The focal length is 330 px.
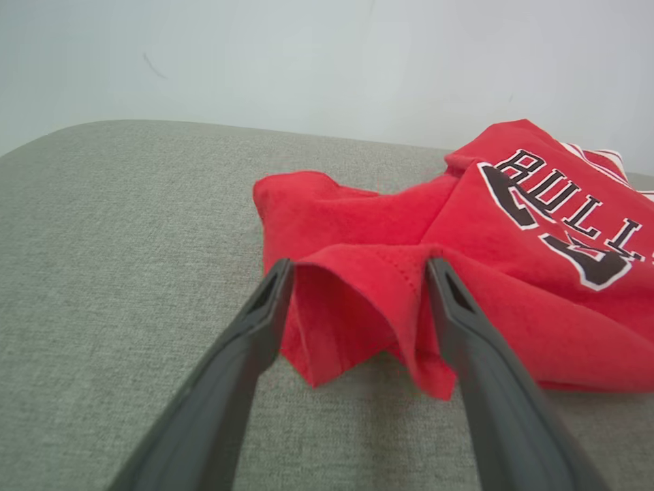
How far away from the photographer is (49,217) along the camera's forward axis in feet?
0.73

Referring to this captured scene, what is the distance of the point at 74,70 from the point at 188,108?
0.529ft

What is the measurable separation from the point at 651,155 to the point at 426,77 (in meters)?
0.42

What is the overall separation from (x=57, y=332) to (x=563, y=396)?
235mm

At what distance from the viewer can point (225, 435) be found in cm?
6.4

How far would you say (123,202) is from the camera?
9.28 inches

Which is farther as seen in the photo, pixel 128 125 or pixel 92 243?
pixel 128 125

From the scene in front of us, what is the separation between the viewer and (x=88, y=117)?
0.54 metres

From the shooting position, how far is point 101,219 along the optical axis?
0.718ft

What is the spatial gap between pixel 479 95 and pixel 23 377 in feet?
1.87

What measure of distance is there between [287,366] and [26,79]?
627 millimetres

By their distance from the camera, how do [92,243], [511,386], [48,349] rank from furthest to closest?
[92,243], [48,349], [511,386]

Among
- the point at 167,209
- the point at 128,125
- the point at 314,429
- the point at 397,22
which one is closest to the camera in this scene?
the point at 314,429

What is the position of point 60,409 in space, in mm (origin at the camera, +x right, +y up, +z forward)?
(-105, -65, 132)

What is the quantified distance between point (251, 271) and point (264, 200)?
40 millimetres

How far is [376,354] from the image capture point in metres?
0.15

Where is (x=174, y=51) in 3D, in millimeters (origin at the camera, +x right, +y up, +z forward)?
(-210, 267, 478)

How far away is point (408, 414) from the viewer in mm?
134

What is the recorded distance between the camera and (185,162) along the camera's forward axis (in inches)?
11.37

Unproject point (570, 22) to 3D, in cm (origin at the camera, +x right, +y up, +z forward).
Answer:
(33.2, 30.7, 42.3)

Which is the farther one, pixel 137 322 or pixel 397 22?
pixel 397 22

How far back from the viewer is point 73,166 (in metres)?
0.28

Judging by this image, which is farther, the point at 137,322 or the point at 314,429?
the point at 137,322
